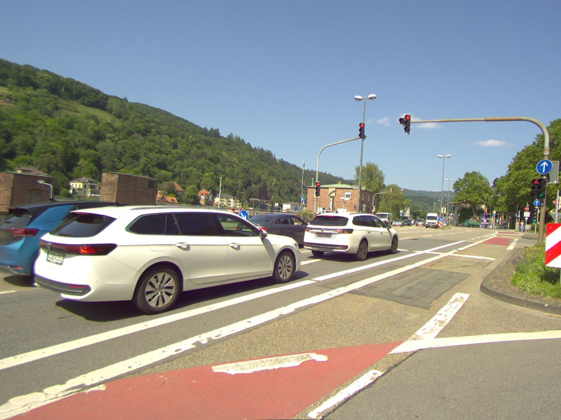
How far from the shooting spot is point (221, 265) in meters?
5.81

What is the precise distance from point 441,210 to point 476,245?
40.6 metres

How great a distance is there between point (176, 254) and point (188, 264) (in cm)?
25

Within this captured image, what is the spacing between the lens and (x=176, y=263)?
5.14m

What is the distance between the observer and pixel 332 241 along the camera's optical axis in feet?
33.4

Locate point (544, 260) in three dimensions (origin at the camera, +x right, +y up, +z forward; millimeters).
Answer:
(4755, -882, 6008)

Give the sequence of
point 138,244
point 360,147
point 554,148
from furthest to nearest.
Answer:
point 554,148
point 360,147
point 138,244

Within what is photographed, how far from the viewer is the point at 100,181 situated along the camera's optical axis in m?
77.7

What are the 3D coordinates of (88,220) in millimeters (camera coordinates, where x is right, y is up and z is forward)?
(-2557, -134, 4715)

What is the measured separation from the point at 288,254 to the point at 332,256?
4.33 metres

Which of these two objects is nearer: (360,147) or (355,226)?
(355,226)

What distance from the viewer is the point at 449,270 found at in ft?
29.0

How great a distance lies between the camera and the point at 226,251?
587cm

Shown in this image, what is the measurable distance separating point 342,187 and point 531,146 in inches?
1445

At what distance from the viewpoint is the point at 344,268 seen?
8632 mm

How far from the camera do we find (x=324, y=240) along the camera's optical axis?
1039cm

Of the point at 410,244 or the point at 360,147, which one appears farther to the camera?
the point at 360,147

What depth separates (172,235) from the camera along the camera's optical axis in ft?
17.1

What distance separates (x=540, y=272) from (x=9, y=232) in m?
9.64

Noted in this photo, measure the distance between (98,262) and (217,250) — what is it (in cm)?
184

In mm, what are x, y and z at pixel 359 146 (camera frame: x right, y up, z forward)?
(6182, 4720, 26552)

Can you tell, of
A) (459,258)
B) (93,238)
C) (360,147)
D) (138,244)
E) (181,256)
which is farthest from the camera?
(360,147)

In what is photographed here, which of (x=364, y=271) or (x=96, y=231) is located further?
(x=364, y=271)
